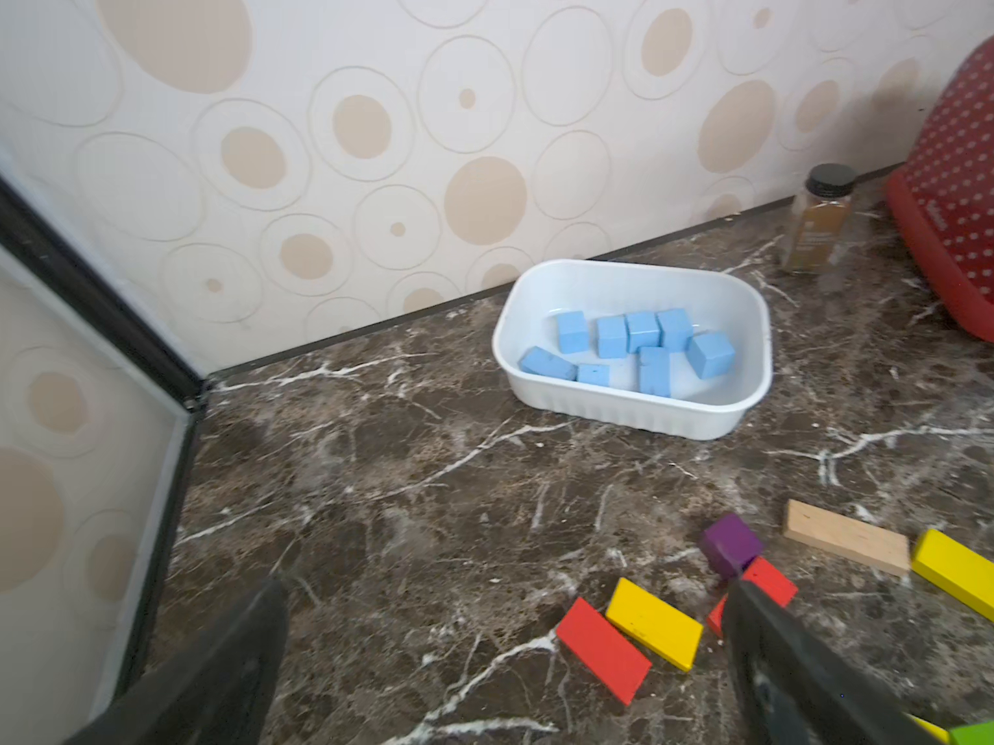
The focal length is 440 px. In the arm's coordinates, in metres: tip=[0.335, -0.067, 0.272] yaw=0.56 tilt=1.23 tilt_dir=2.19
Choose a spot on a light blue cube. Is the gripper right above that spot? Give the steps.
Light blue cube: at (676, 325)
Spot straight below the gripper: (570, 728)
Error right in the picture: about 0.142 m
Error up in the picture: about 0.302 m
Picture right, in the arm's axes = (cos(yaw), sin(yaw)) = (cos(0.56), sin(0.56)) = (0.847, 0.531)
Picture up, in the arm's axes = (-sin(yaw), cos(yaw)) = (-0.531, 0.847)
Move = error right * picture right + error up * picture up = 0.142 * (0.847, 0.531) + 0.302 * (-0.531, 0.847) = (-0.040, 0.331) m
Goal = tip + move = (0.335, -0.067) + (-0.040, 0.331) = (0.295, 0.264) m
Distance to move = sqrt((-0.040)^2 + 0.331^2) = 0.333 m
Lined up (within 0.02 m)? 0.333 >= 0.02, so no
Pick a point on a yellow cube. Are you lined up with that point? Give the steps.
Yellow cube: at (637, 611)
Spot straight below the gripper: (570, 728)
Error right in the picture: about 0.055 m
Error up in the picture: about 0.059 m
Picture right, in the arm's axes = (cos(yaw), sin(yaw)) = (cos(0.56), sin(0.56)) = (0.847, 0.531)
Picture up, in the arm's axes = (-sin(yaw), cos(yaw)) = (-0.531, 0.847)
Move = error right * picture right + error up * picture up = 0.055 * (0.847, 0.531) + 0.059 * (-0.531, 0.847) = (0.015, 0.079) m
Goal = tip + move = (0.335, -0.067) + (0.015, 0.079) = (0.350, 0.012) m
Distance to move = sqrt(0.015^2 + 0.079^2) = 0.080 m
Lined up (within 0.02 m)? 0.080 >= 0.02, so no
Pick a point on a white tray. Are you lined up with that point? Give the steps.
White tray: at (702, 411)
Spot straight below the gripper: (570, 728)
Error right in the picture: about 0.129 m
Error up in the picture: about 0.183 m
Picture right, in the arm's axes = (cos(yaw), sin(yaw)) = (cos(0.56), sin(0.56)) = (0.847, 0.531)
Picture up, in the arm's axes = (-sin(yaw), cos(yaw)) = (-0.531, 0.847)
Move = error right * picture right + error up * picture up = 0.129 * (0.847, 0.531) + 0.183 * (-0.531, 0.847) = (0.012, 0.224) m
Goal = tip + move = (0.335, -0.067) + (0.012, 0.224) = (0.347, 0.157) m
Distance to move = sqrt(0.012^2 + 0.224^2) = 0.224 m
Lined up (within 0.02 m)? 0.224 >= 0.02, so no
